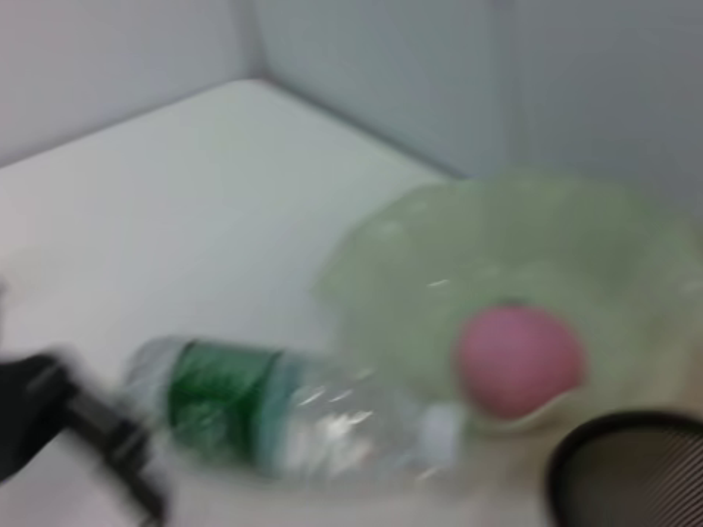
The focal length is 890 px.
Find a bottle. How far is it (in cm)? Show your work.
Position in the image: (294, 417)
Edge pixels: (280, 479), (304, 355)
Span in the image = sqrt((304 - 280)**2 + (479 - 355)**2) = 126 px
Actual span ~ 5.9 cm
Depth = focal length * actual span / span in the image = 890 * 5.9 / 126 = 41.7 cm
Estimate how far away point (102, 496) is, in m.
0.46
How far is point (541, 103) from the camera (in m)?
0.57
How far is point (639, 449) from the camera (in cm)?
33.3
